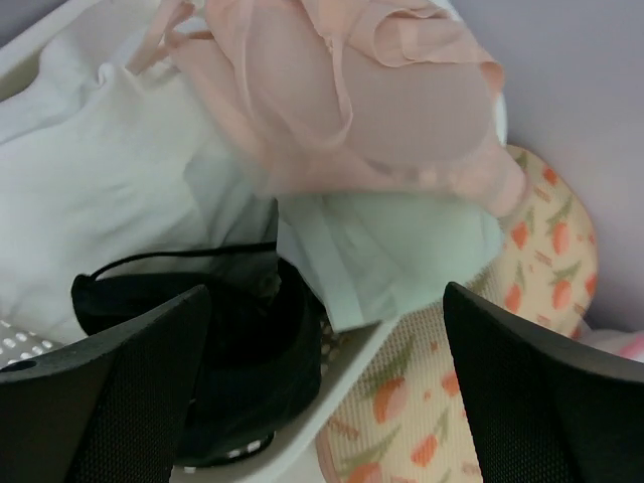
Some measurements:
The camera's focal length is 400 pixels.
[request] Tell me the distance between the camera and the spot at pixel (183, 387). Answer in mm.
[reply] 121 millimetres
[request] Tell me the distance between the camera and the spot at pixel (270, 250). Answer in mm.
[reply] 217 millimetres
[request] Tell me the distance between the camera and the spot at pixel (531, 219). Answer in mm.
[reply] 309 millimetres
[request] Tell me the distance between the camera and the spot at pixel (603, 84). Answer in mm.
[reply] 265 millimetres
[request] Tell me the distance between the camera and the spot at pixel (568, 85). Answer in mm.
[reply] 281 millimetres
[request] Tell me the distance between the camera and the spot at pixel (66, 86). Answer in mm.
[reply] 168 millimetres
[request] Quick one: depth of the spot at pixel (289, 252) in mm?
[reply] 202 millimetres
